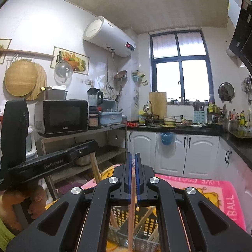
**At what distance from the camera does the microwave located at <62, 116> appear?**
0.86 metres

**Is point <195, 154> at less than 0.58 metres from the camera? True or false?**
false

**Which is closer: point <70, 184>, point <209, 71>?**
point <70, 184>

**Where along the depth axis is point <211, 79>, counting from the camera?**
1.49 metres

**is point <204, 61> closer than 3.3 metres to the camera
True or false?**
true

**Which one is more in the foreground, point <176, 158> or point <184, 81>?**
point <176, 158>

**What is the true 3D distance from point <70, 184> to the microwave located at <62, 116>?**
0.61 metres

